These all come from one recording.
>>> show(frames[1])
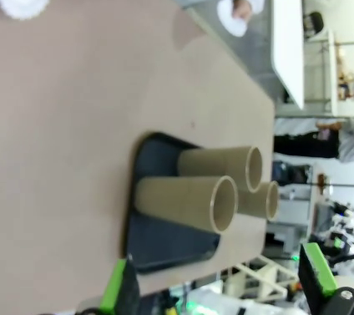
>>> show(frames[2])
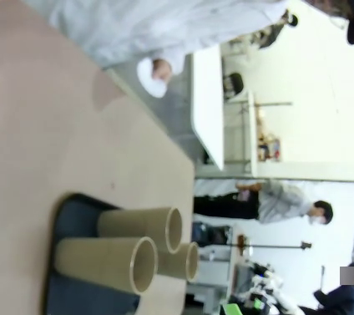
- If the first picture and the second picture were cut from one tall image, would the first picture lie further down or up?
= down
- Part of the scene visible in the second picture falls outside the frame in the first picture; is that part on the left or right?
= right
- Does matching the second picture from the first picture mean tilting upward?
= yes
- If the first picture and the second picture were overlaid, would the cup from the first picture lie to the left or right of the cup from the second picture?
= right
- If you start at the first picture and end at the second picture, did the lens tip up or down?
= up
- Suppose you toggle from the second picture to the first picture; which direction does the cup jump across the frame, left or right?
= right
